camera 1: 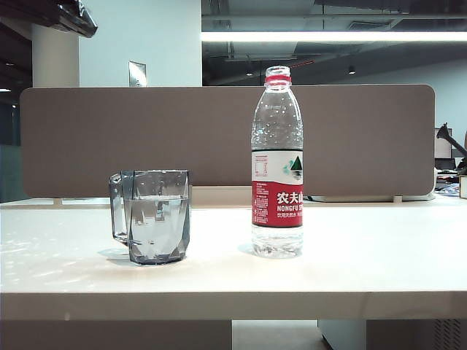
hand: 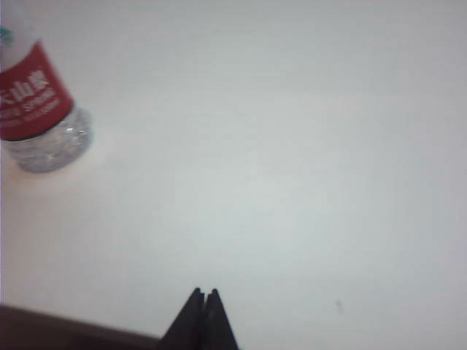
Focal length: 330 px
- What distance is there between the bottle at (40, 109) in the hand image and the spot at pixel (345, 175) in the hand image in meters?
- 0.21 metres.
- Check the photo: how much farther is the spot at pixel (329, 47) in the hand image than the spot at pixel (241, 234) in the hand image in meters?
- 0.13 metres.
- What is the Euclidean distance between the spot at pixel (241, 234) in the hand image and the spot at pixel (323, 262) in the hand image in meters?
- 0.05 metres.
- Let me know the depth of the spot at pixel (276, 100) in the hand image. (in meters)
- 0.29 metres.
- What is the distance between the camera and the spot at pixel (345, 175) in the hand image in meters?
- 0.22 metres.
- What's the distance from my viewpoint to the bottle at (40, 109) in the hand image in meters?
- 0.22 metres.
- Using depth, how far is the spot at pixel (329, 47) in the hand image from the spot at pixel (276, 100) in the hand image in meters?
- 0.10 metres.
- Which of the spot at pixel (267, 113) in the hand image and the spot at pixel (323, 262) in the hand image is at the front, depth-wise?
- The spot at pixel (323, 262) in the hand image.
